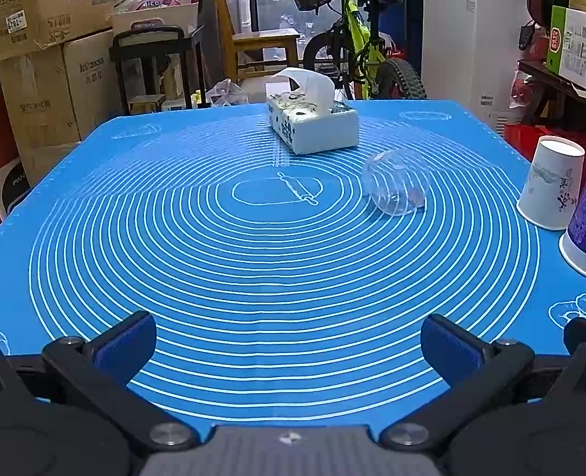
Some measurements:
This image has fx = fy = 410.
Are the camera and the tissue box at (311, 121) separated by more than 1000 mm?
no
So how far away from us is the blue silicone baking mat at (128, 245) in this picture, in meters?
I'd say 0.352 m.
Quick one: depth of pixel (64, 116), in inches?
Roughly 32.1 in.
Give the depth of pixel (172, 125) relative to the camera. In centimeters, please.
About 63.0 cm.
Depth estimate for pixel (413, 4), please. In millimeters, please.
Maybe 1770 mm.
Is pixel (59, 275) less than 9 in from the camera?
no
